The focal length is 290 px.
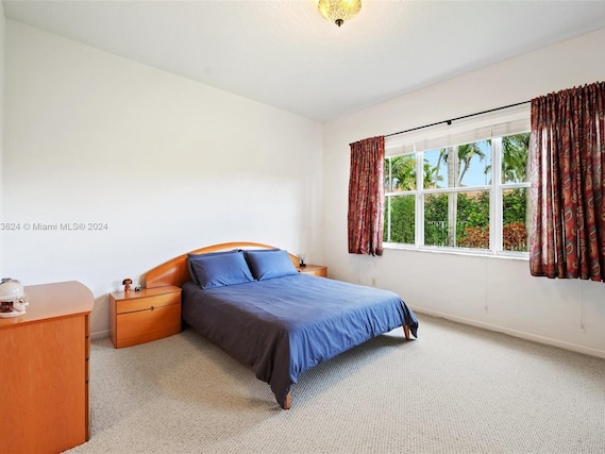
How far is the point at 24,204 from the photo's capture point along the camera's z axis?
8.51ft

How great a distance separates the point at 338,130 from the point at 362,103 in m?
0.68

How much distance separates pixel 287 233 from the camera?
450 centimetres

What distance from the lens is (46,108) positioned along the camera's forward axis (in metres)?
2.68

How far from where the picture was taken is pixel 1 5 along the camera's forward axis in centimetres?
233

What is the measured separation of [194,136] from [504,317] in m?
4.03

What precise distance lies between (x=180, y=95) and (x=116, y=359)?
281 centimetres

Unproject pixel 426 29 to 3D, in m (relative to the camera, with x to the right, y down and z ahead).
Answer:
(1.07, -1.70, 2.47)

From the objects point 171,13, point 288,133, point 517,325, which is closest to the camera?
point 171,13

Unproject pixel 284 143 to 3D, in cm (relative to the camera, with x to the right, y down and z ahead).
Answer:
(-27, -128, 446)

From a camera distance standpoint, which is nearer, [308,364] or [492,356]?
[308,364]

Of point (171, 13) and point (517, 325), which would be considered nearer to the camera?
point (171, 13)

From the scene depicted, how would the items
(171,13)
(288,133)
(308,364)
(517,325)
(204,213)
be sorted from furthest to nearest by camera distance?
1. (288,133)
2. (204,213)
3. (517,325)
4. (171,13)
5. (308,364)

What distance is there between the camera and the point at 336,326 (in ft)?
7.25

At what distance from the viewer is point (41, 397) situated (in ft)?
4.93

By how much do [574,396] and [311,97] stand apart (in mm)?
3933

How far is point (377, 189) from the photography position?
13.2 ft

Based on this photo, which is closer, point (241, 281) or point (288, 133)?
point (241, 281)

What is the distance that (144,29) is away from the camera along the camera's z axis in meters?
2.59

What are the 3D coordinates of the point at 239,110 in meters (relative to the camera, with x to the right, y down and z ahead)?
(-0.83, -1.57, 3.94)

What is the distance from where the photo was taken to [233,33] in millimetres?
2611

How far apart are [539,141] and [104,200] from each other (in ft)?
14.0

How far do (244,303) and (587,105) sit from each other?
341 cm
